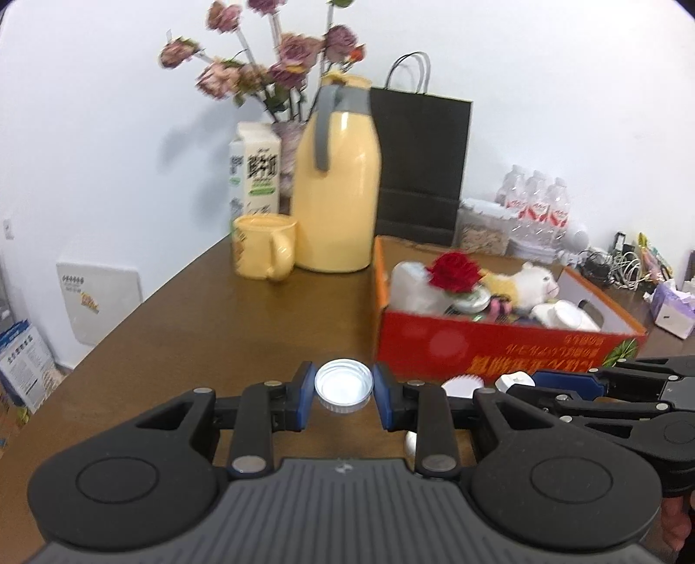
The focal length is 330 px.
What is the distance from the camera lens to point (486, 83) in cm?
56.9

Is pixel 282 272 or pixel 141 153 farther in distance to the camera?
pixel 141 153

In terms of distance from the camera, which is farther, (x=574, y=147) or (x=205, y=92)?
(x=574, y=147)

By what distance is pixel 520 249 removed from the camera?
0.596 meters

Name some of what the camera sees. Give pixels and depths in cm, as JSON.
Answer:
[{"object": "yellow mug", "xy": [263, 252], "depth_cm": 43.7}, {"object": "brown table", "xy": [196, 330], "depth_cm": 32.4}, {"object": "white round bottle cap", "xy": [343, 386], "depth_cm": 13.6}, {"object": "black paper bag", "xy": [419, 161], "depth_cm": 56.1}, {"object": "milk carton", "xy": [254, 167], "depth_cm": 51.2}, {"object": "yellow thermos jug", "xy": [335, 191], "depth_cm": 45.3}]

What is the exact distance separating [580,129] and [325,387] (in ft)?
2.859

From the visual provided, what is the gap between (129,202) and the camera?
719 millimetres

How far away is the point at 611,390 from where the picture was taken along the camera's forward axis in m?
0.155

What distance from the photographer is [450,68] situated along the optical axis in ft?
1.849

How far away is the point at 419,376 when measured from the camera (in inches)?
10.96

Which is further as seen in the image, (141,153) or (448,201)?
(141,153)

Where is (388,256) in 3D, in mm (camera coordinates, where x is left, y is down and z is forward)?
(-62, -48, 464)

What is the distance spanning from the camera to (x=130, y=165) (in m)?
0.680

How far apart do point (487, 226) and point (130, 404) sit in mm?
623

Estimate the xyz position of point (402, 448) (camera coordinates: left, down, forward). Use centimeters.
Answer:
(-4.1, 11.4, 21.1)

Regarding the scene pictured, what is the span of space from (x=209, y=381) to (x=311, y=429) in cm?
10.1

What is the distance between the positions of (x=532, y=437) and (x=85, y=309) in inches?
48.45

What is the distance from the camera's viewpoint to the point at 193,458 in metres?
0.057
